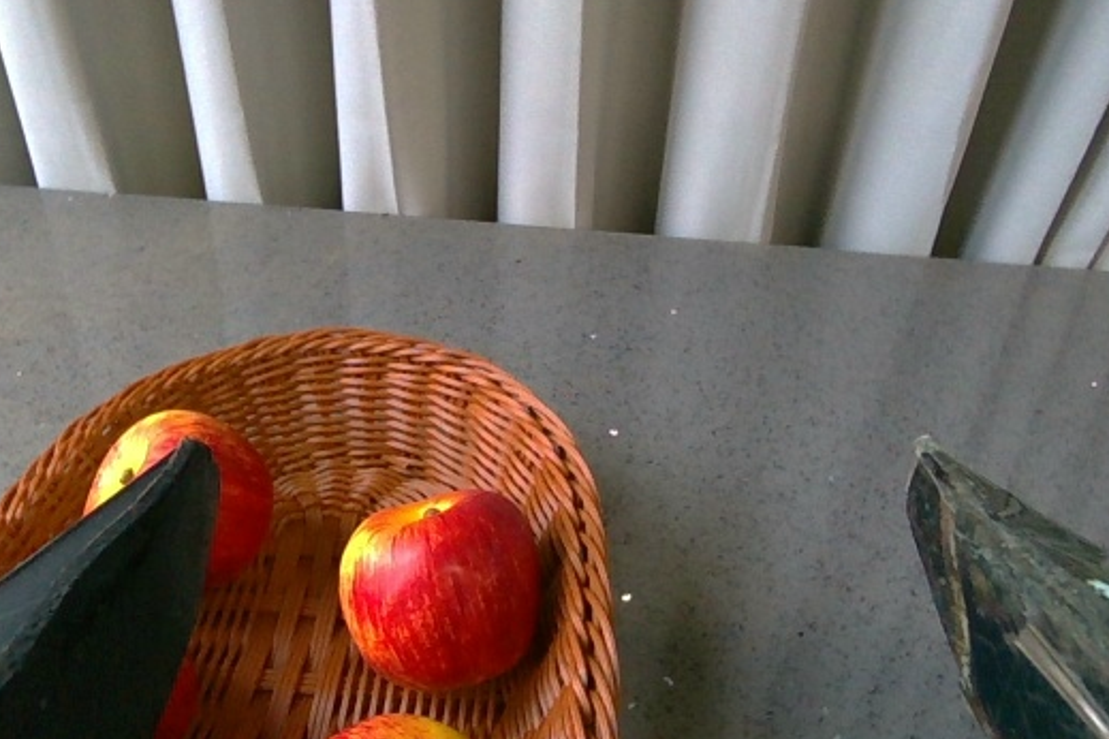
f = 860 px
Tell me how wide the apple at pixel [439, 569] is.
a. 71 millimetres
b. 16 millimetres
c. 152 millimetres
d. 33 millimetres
a.

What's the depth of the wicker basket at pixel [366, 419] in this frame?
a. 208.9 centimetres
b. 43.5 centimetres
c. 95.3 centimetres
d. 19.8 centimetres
b.

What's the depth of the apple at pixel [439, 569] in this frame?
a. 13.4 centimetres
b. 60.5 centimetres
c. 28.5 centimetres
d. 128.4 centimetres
c.

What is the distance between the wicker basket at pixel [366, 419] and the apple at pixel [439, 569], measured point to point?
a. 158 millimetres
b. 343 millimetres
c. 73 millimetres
a.

